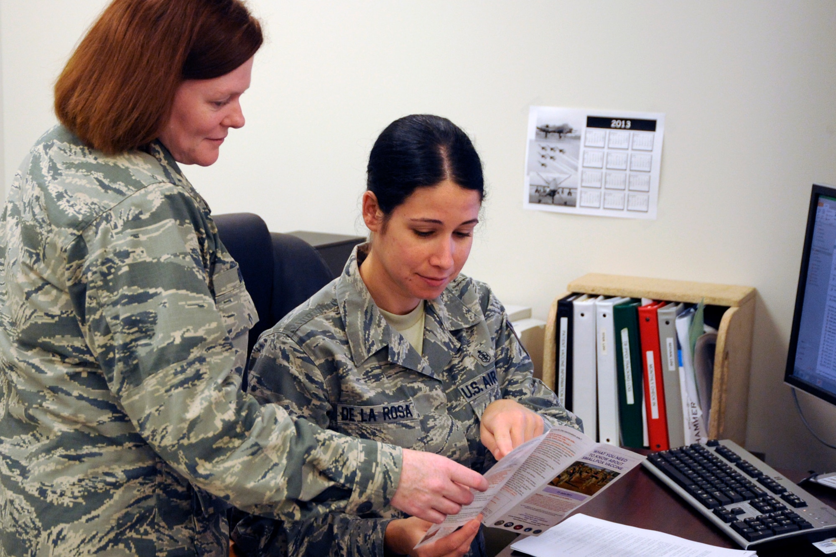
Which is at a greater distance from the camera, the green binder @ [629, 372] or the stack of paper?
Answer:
The green binder
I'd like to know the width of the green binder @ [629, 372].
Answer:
Around 0.04m
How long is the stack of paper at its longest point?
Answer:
Around 0.30m
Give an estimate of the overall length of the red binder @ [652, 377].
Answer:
Around 0.26m
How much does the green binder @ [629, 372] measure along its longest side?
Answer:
Around 0.26m
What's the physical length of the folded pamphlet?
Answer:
Around 0.29m
